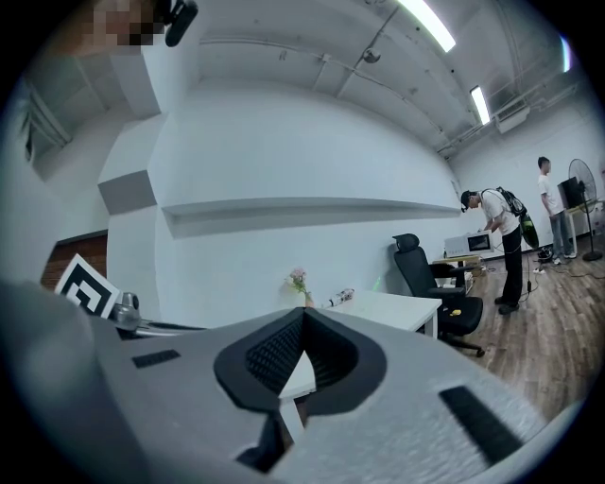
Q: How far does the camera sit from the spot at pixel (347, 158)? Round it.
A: ~46 in
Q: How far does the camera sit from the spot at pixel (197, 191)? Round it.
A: ~28 in
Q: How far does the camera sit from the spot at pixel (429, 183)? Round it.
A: ~69 in
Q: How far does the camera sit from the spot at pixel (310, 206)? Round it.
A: ~43 in
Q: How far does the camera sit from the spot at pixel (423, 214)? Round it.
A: ~68 in
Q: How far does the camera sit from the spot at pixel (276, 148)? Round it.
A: ~37 in
